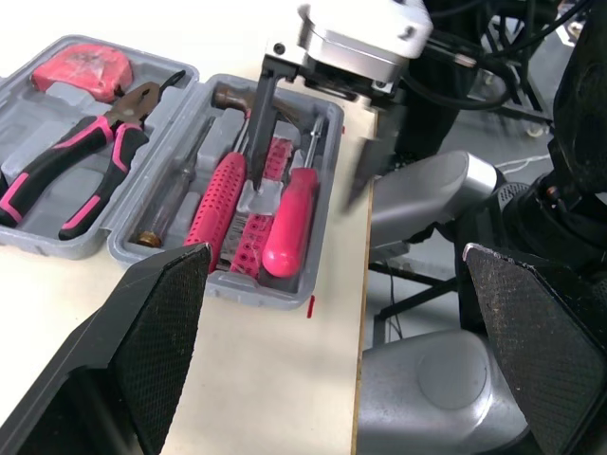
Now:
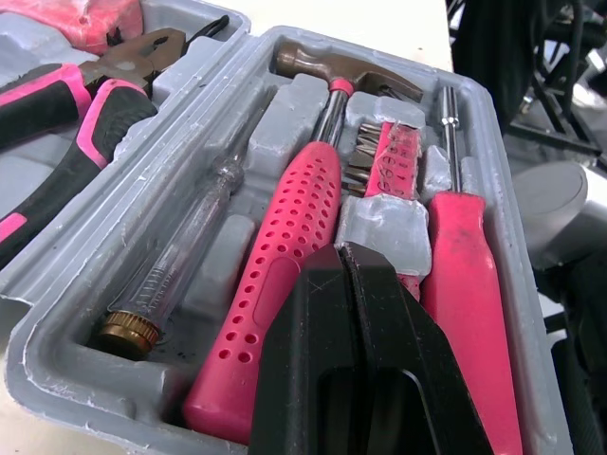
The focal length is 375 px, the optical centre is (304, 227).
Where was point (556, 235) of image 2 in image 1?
[449, 200]
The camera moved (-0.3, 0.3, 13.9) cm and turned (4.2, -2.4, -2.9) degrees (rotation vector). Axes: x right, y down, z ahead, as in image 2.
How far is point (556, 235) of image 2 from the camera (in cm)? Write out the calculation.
Same point in image 1: (449, 200)
Lens distortion: small
With the camera's turn undone = (449, 200) rotated by (-4.2, 2.4, 2.9) degrees = (468, 235)
Disparity in x = 468 − 556 = -88 px
Pixels from centre = 468 − 304 = 164 px
Depth = (focal length × move right − pixels from centre × move ahead) / disparity = (375 × (-0.3) − 164 × 13.9) / (-88) = (-112.5 − 2279.6) / (-88) = -2392.1 / (-88) = 27.2 cm
